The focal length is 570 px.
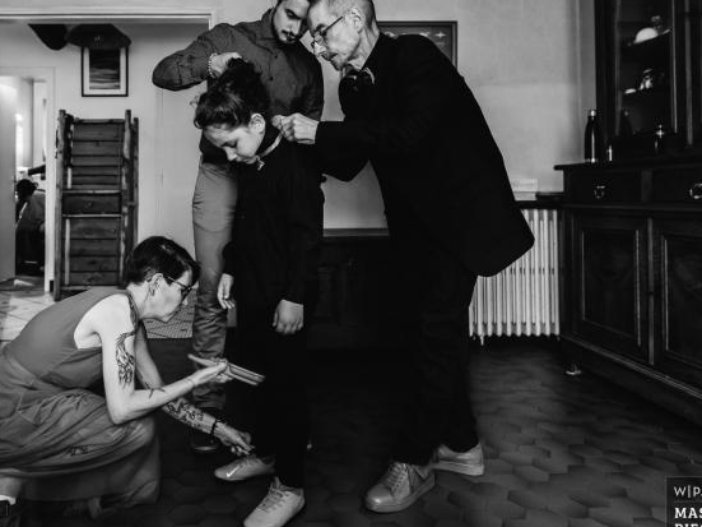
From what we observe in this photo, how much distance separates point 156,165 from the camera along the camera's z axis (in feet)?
20.3

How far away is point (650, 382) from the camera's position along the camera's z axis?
2.45 meters

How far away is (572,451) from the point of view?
2085 mm

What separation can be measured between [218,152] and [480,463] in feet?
4.53

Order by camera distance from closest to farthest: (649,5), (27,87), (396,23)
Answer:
(649,5), (396,23), (27,87)

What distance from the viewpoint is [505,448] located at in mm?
2096

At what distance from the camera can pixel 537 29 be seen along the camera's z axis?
3742 millimetres

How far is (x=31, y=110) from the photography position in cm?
809

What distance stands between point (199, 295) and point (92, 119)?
4.49 metres

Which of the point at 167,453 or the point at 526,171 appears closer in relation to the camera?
the point at 167,453

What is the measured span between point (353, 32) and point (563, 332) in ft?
6.95

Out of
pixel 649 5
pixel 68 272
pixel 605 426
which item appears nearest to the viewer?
pixel 605 426

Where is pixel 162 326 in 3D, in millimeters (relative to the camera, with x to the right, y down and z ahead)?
(-1428, 472, 4204)

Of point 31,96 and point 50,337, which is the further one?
point 31,96

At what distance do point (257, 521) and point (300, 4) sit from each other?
1626 mm

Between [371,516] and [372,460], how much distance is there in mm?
370

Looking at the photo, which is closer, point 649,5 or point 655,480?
point 655,480

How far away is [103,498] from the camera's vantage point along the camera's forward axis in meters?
1.57

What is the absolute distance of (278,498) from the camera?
153cm

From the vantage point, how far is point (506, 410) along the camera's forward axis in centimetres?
251

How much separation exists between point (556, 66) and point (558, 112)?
30cm

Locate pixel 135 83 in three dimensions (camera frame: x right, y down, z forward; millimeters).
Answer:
(-2401, -2003, 6122)

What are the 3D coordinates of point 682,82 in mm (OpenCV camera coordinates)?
(1402, -770, 2484)
